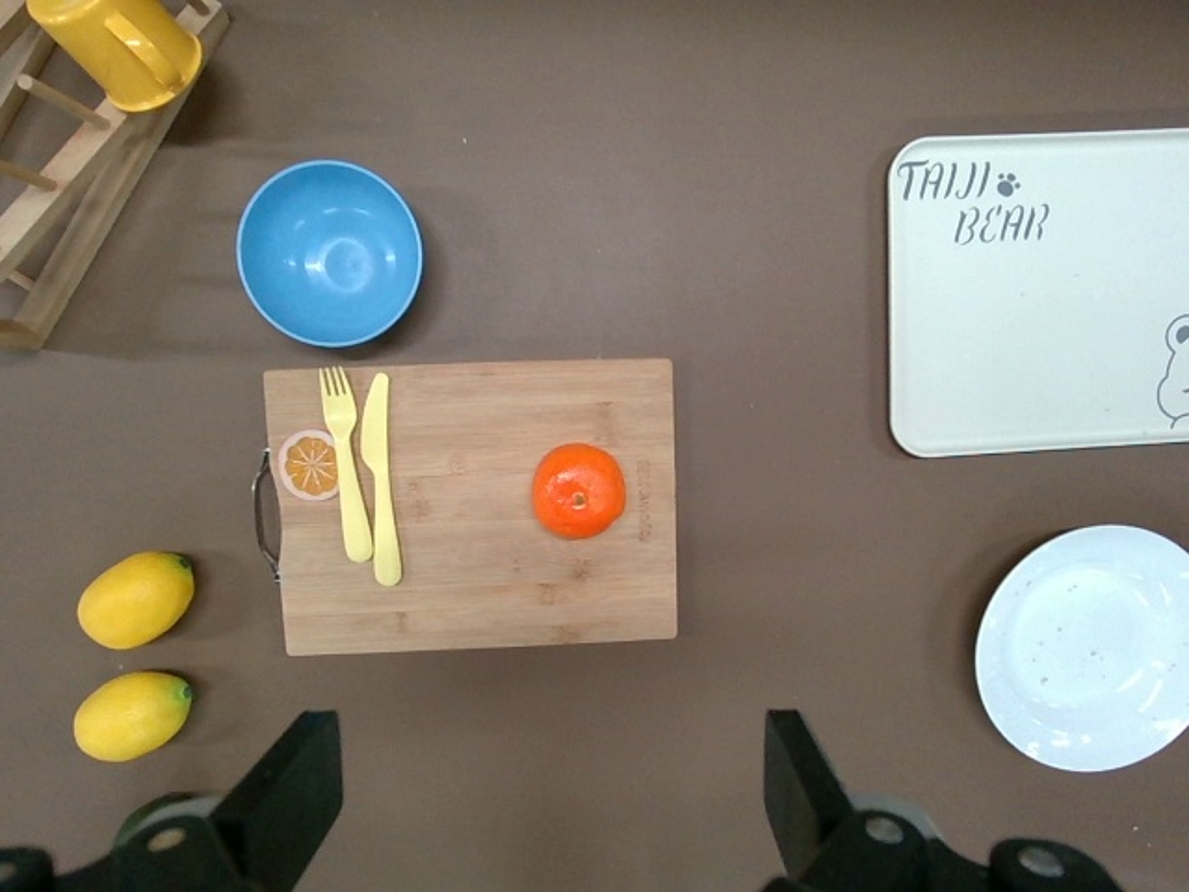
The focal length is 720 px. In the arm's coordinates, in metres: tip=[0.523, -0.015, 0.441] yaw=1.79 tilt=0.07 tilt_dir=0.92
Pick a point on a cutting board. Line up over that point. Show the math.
Cutting board: pixel (493, 580)
Spot straight below the gripper: (565, 466)
Gap right in the image ≈ -0.063 m
Gap up in the image ≈ -0.102 m
Image right, in the arm's axes = (cos(yaw), sin(yaw)) = (cos(1.79), sin(1.79)) = (-0.217, 0.976)
Image up, in the arm's axes = (-sin(yaw), cos(yaw)) = (-0.976, -0.217)
Move = gap right · image right + gap up · image up = -0.063 · (-0.217, 0.976) + (-0.102) · (-0.976, -0.217) = (0.113, -0.039) m
Goal = tip + move = (0.523, -0.015) + (0.113, -0.039) = (0.636, -0.054) m
Distance to move = √(0.113² + (-0.039)²) = 0.120 m
Lined up before moving (within 0.02 m)? 0.120 ≥ 0.02, so no
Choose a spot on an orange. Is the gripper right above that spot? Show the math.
Orange: pixel (580, 491)
Spot straight below the gripper: (565, 466)
Gap right in the image ≈ 0.011 m
Gap up in the image ≈ -0.019 m
Image right, in the arm's axes = (cos(yaw), sin(yaw)) = (cos(1.79), sin(1.79)) = (-0.217, 0.976)
Image up, in the arm's axes = (-sin(yaw), cos(yaw)) = (-0.976, -0.217)
Move = gap right · image right + gap up · image up = 0.011 · (-0.217, 0.976) + (-0.019) · (-0.976, -0.217) = (0.016, 0.015) m
Goal = tip + move = (0.523, -0.015) + (0.016, 0.015) = (0.539, 0.000) m
Distance to move = √(0.016² + 0.015²) = 0.022 m
Lined up (within 0.02 m)? 0.022 ≥ 0.02, so no
